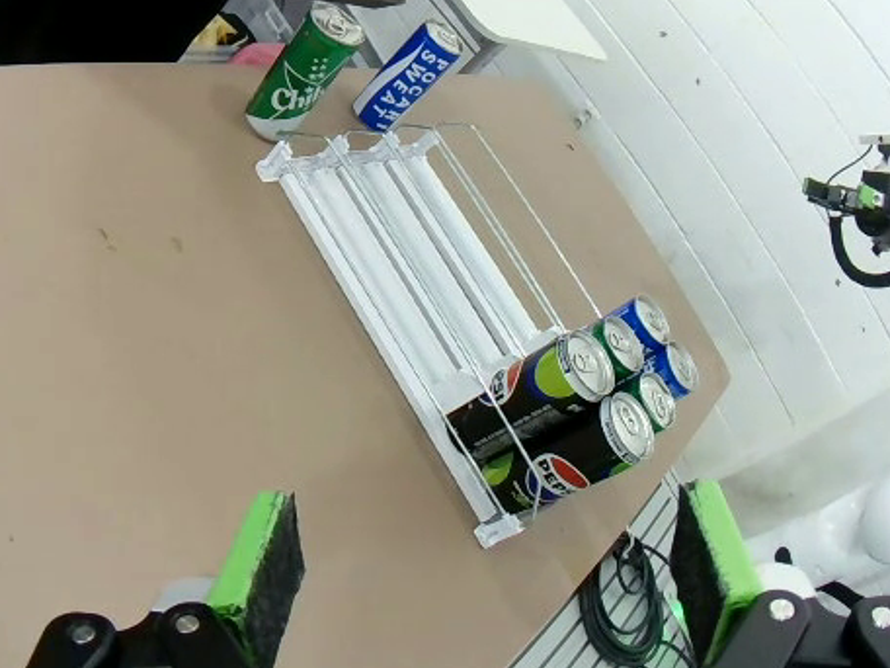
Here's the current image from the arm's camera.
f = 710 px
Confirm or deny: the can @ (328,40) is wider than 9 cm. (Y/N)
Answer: N
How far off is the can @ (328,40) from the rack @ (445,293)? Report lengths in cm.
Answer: The vector from the rack @ (445,293) to the can @ (328,40) has a length of 26.1 cm.
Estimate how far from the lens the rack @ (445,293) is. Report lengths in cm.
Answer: From where the picture was taken, the rack @ (445,293) is about 67.1 cm away.
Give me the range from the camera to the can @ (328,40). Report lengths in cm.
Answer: From the lens, the can @ (328,40) is about 55.4 cm away.
